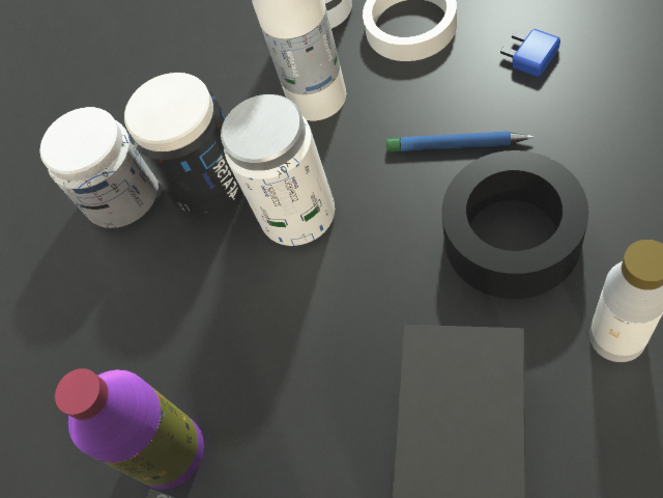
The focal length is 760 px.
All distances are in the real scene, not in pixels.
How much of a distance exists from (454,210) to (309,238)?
13.4 centimetres

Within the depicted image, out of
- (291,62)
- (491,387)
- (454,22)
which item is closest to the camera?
(491,387)

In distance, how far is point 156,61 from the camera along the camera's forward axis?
82.9 cm

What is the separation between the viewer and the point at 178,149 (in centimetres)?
63.5

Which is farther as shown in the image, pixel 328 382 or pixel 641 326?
pixel 328 382

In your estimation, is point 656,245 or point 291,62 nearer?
point 656,245

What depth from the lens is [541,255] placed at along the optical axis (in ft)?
1.927

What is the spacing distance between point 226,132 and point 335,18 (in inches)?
10.47

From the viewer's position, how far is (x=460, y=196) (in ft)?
2.051

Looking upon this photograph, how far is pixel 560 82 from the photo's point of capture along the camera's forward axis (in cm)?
72.0

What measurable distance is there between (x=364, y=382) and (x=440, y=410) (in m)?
0.108

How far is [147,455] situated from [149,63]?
46.3cm

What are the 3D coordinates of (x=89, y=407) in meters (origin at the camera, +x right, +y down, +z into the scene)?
(-0.151, 0.099, 0.473)

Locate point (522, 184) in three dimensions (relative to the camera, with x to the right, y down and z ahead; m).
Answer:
(0.163, -0.055, 0.644)

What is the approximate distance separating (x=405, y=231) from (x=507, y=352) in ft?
0.586

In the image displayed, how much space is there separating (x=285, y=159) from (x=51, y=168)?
0.729ft

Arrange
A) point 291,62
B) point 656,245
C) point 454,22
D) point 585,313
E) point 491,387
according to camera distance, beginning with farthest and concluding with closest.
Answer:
point 454,22, point 291,62, point 585,313, point 491,387, point 656,245

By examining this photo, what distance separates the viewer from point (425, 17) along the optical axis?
2.591ft

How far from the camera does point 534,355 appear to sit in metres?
0.601

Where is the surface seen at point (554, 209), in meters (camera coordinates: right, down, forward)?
(0.187, -0.033, 0.634)

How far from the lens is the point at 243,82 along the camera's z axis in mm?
792

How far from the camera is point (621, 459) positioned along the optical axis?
553 mm

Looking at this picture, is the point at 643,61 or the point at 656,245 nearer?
the point at 656,245
